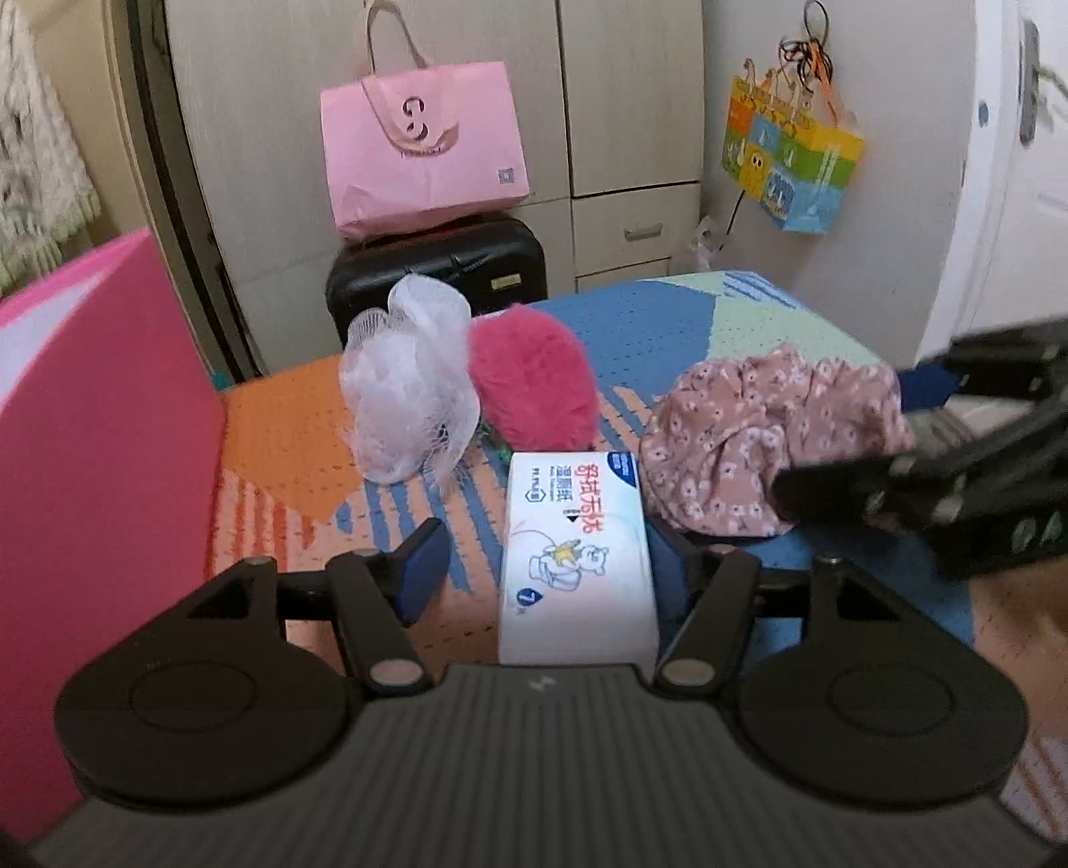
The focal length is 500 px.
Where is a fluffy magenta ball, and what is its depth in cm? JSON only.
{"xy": [530, 380], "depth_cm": 16.7}
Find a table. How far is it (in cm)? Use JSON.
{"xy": [601, 321], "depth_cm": 27.2}
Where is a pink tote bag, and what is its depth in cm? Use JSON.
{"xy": [424, 147], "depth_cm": 67.5}
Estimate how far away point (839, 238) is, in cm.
70.4
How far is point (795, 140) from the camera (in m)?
0.604
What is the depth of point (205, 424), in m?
0.195
